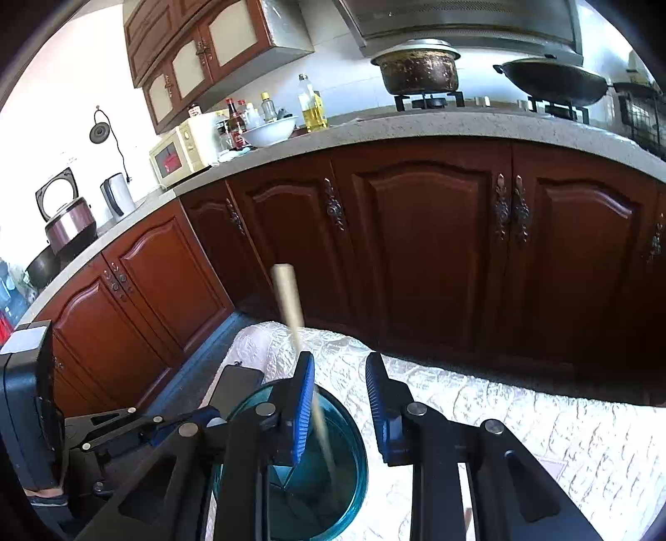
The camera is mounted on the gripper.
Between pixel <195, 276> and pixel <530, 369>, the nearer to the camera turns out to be pixel <530, 369>.
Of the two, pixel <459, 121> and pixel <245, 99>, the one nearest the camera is pixel <459, 121>.
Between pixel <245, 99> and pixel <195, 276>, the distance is 964 mm.
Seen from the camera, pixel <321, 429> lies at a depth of 166 mm.
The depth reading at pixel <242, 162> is 627 mm.
